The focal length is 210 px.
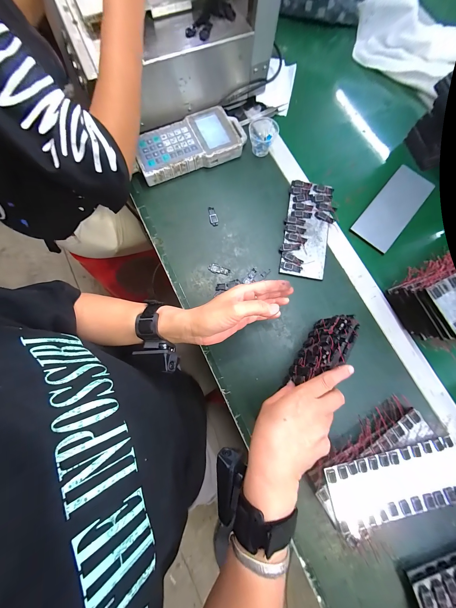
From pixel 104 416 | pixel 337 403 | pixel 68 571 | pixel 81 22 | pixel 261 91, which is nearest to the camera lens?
pixel 68 571

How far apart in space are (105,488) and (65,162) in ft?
1.325

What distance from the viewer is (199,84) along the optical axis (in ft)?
1.312

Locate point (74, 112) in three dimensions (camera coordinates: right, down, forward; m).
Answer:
(-0.209, -0.261, 0.292)

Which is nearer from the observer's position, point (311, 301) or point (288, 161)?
point (311, 301)

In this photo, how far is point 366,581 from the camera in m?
0.308

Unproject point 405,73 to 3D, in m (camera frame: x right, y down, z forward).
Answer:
(0.399, -0.520, 0.484)

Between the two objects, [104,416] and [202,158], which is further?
[202,158]

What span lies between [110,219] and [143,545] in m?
0.608

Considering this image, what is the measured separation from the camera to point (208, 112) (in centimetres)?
43.3

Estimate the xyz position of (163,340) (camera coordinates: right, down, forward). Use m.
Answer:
(-0.093, 0.052, 0.307)

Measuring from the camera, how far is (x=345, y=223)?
0.424 meters

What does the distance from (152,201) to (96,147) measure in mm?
121

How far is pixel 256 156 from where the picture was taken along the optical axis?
0.448m

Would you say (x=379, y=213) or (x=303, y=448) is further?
(x=379, y=213)

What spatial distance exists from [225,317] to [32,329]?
8.06 inches

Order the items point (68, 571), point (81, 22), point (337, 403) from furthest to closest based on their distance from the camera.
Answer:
point (81, 22) > point (337, 403) > point (68, 571)

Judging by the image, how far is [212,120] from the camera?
0.432 m

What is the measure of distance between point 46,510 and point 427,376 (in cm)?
51.3

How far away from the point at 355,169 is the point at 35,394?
623 millimetres

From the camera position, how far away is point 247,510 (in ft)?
0.675

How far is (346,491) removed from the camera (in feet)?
0.978

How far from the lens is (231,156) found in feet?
1.421
